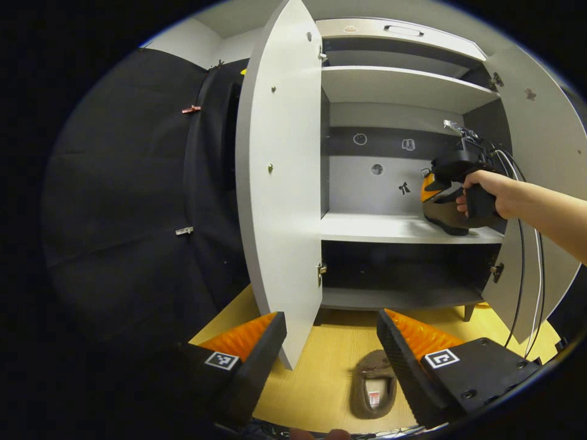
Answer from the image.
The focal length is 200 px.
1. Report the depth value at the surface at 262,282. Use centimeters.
18.5 cm
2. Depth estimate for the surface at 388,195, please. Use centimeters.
59.8 cm
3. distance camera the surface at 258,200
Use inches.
6.8 in
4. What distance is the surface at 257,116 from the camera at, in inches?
5.9 in
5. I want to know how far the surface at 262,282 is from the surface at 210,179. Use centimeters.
89.9 cm
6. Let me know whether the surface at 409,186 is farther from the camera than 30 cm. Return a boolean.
true
